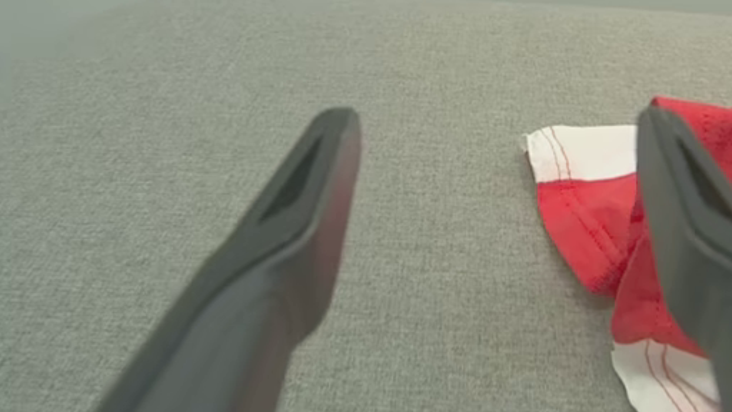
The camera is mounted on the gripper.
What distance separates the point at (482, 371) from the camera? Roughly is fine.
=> Approximately 24 centimetres
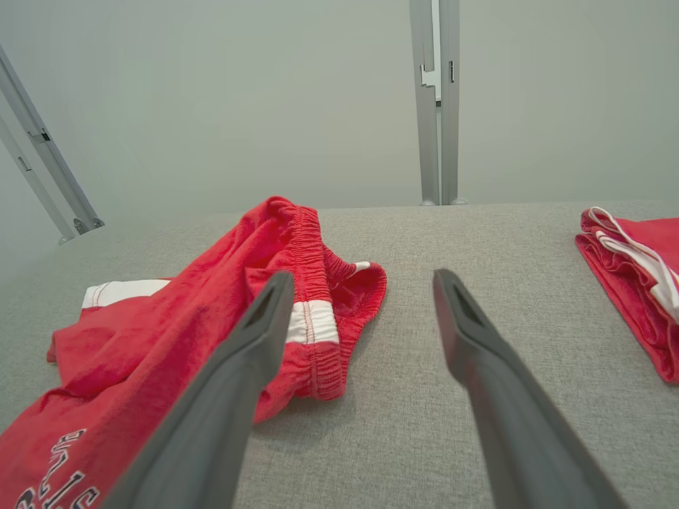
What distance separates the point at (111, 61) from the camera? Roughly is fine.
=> Approximately 77 centimetres
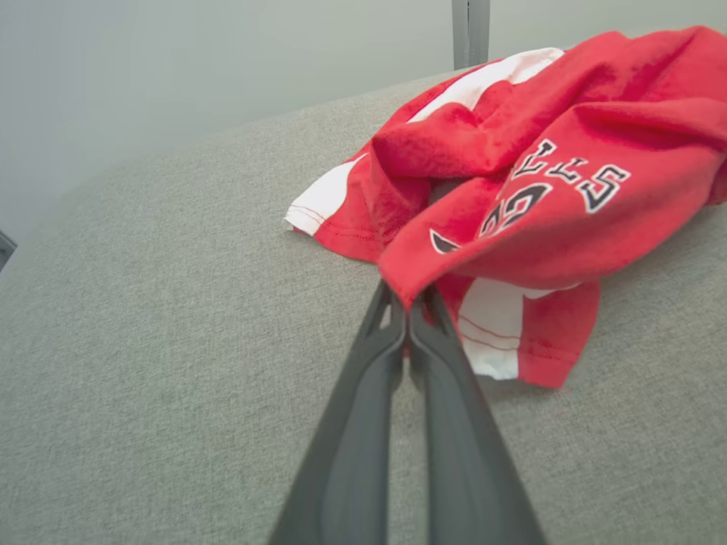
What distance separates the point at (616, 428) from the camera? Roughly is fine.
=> Approximately 15 centimetres
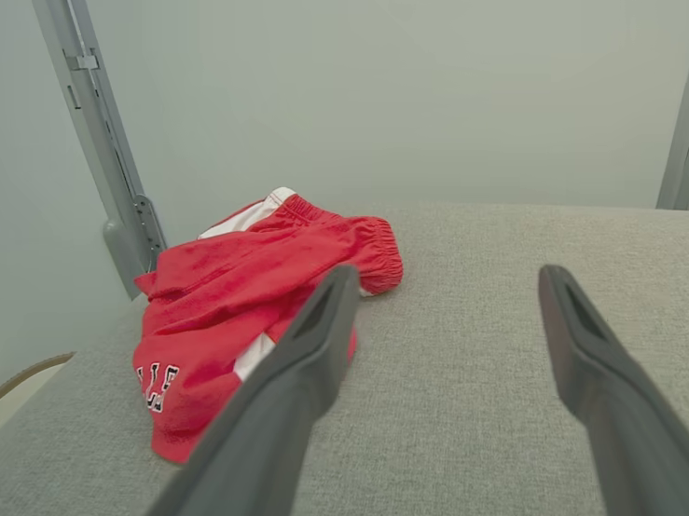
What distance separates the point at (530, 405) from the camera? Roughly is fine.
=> Approximately 24 centimetres
